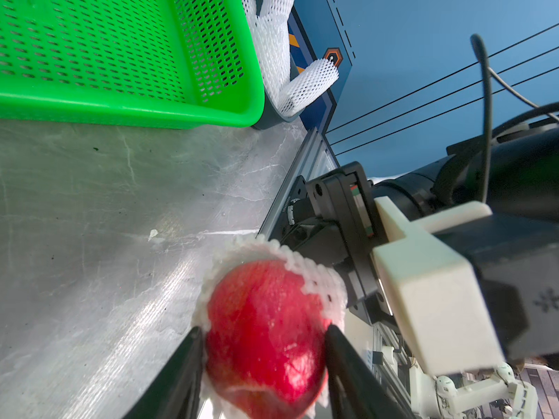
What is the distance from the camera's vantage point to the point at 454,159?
177mm

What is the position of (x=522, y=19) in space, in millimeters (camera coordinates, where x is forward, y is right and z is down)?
(434, 425, -314)

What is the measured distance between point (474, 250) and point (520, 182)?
98 mm

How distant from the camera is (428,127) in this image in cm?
58.7

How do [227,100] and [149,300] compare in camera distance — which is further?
[227,100]

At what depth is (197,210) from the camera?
0.29 meters

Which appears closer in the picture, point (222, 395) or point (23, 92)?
point (222, 395)

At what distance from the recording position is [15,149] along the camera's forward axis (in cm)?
16.7

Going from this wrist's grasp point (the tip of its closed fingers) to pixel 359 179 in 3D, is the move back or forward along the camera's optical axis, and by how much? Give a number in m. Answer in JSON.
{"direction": "forward", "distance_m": 0.055}

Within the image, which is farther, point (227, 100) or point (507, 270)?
point (227, 100)

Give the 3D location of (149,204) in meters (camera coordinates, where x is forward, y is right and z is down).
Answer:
(0.243, -0.140, -0.005)

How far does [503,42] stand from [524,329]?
613mm

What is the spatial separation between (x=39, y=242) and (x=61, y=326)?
63mm

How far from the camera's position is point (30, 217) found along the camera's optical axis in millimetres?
167

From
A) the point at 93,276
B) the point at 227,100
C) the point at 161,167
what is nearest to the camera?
the point at 93,276

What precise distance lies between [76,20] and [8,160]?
14.9 centimetres

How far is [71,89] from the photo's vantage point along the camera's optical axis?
12.3cm

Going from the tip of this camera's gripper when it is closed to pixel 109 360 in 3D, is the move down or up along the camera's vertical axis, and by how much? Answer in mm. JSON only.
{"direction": "down", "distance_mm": 70}

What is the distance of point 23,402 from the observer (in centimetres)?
14.9

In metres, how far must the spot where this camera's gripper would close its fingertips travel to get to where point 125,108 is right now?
0.15

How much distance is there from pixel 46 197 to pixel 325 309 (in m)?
0.23

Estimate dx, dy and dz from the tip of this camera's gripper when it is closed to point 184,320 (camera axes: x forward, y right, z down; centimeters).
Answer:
(15.4, -9.8, 6.4)

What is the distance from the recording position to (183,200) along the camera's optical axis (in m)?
0.28

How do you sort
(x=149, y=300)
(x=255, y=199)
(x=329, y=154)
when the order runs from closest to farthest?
(x=149, y=300) < (x=255, y=199) < (x=329, y=154)

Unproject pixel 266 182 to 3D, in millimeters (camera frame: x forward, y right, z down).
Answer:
(421, -26, -46)

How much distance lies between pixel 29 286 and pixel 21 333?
0.098ft

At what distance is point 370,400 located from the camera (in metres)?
0.06
